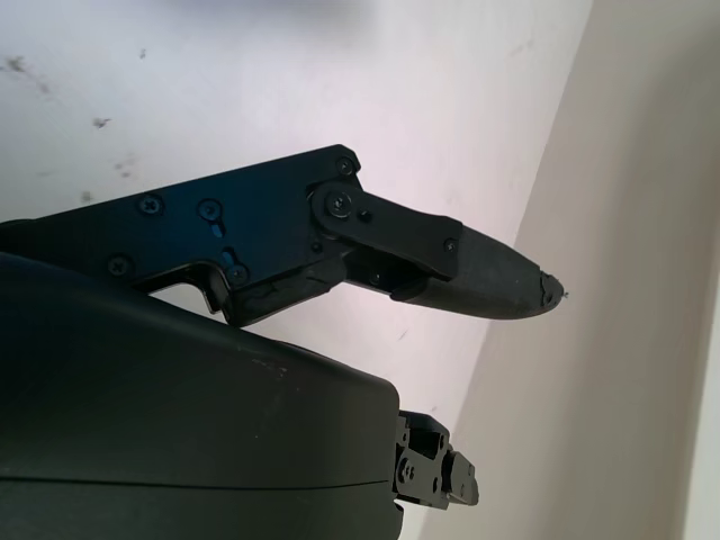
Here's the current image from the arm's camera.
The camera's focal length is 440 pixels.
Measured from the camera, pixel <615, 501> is 0.487 m away.
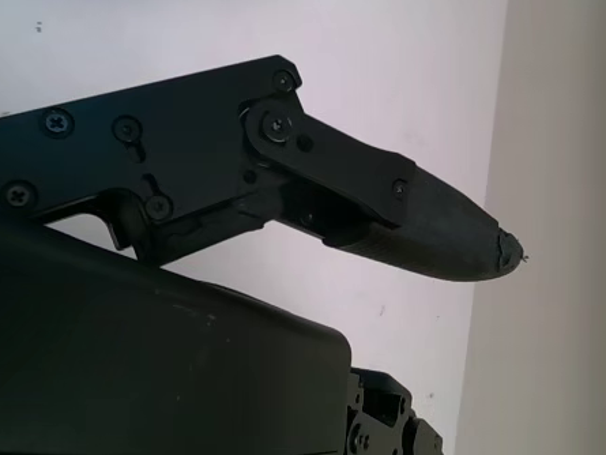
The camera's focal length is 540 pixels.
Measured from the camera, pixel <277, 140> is 0.084 m away.
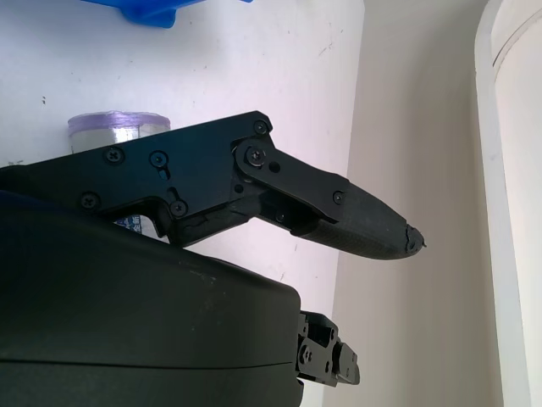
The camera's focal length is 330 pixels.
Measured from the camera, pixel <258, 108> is 0.362 m away.
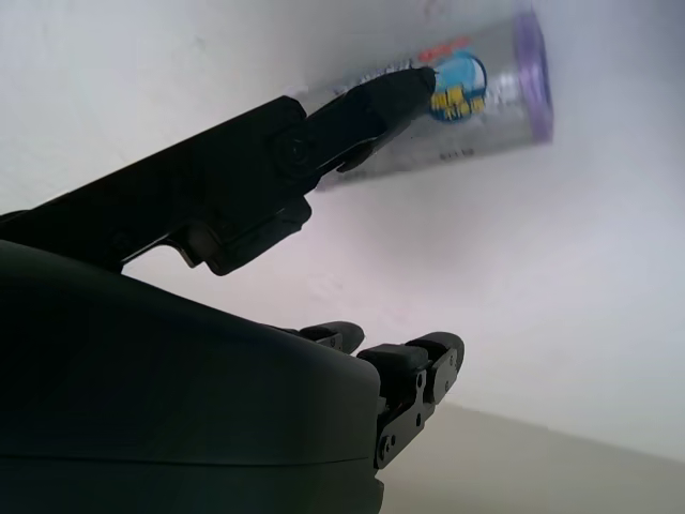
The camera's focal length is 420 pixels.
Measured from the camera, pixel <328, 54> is 0.199 m away.
